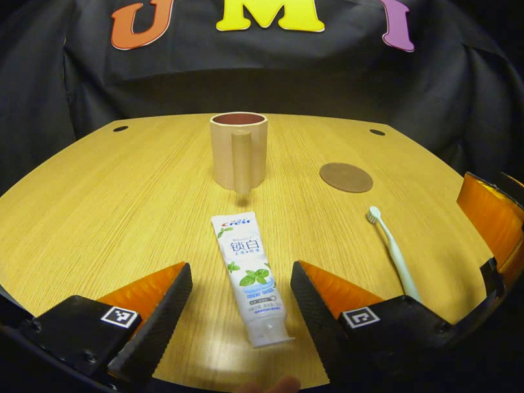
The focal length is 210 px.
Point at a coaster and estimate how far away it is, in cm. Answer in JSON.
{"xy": [347, 177], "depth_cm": 31.0}
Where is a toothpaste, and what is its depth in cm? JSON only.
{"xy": [258, 297], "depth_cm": 13.6}
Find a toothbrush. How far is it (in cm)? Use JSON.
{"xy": [373, 214], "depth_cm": 21.8}
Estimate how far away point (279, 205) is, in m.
0.26
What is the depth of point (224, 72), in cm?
55.4
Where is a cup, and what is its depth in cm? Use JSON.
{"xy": [238, 127], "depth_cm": 22.7}
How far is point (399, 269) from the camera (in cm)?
15.3
